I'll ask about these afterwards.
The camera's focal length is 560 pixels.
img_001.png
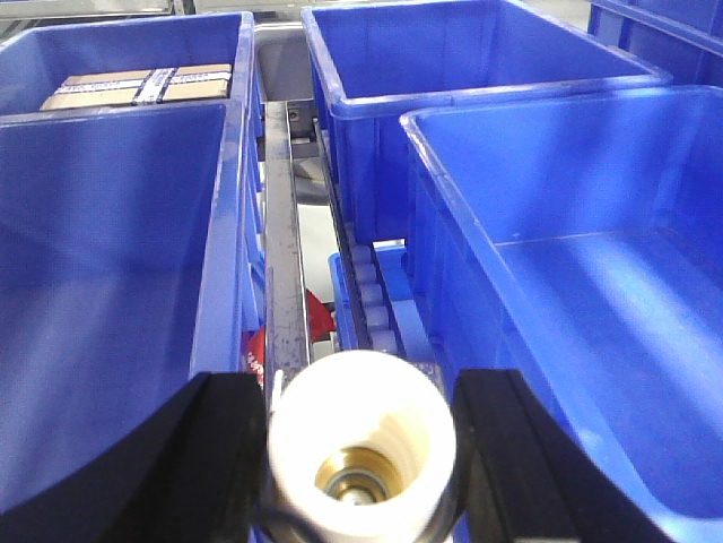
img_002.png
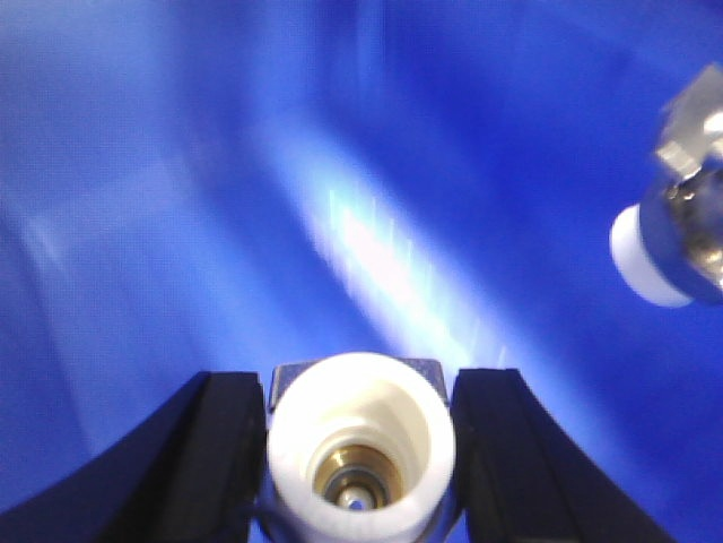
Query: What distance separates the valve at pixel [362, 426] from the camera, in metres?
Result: Its depth is about 0.11 m.
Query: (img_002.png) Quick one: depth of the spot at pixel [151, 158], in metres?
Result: Maybe 0.37 m.
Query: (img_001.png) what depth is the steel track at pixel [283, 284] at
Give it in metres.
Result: Somewhere near 0.53 m.
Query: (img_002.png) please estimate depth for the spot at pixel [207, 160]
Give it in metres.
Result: 0.39 m or so.
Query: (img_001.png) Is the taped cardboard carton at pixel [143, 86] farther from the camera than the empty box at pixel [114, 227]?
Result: Yep.
